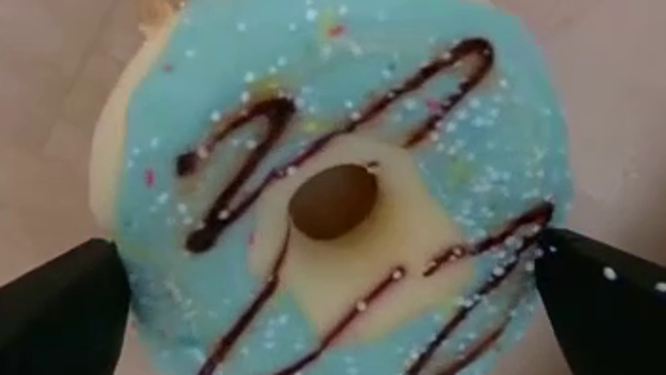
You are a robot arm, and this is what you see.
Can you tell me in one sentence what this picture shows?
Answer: A donut with blue icing, dark zigzag drizzle and small sprinkles is seen up close between two black gripper fingers, with a brown oval piece near its middle.
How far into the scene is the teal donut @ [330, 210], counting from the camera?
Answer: Around 110 mm.
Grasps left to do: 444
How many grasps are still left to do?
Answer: 444 grasps
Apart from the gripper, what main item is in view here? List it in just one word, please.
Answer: Donut
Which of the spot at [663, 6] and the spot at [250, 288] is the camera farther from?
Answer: The spot at [663, 6].
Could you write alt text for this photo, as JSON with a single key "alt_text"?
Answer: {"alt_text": "Close-up of a blue-iced donut with dark drizzle and sprinkles between two black gripper fingers"}
